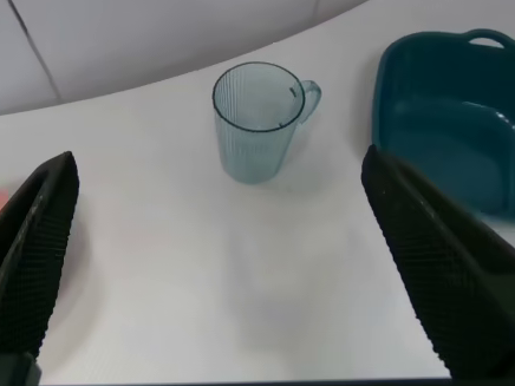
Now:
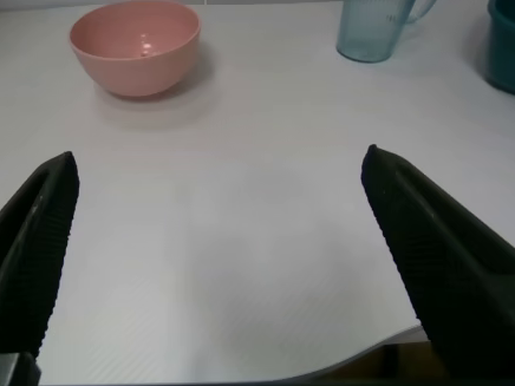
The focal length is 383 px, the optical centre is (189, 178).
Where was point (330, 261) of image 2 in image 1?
out of view
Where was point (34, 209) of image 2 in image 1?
on the gripper
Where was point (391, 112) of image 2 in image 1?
[293, 270]
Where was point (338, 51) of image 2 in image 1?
[223, 170]
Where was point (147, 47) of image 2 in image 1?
out of view
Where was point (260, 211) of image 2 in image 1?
out of view
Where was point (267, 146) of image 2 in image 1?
[173, 371]
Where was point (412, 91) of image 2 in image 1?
[310, 224]
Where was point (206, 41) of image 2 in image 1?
hidden
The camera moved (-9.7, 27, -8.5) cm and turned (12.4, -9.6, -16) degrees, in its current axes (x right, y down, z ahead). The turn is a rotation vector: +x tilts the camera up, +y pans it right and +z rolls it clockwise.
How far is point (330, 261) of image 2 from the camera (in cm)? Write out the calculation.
In image 1: out of view, so can't triangulate
Estimated depth ≈ 29.1 cm
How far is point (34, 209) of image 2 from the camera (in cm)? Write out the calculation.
In image 1: it moves with the camera, so can't triangulate
Estimated depth ≈ 9.1 cm
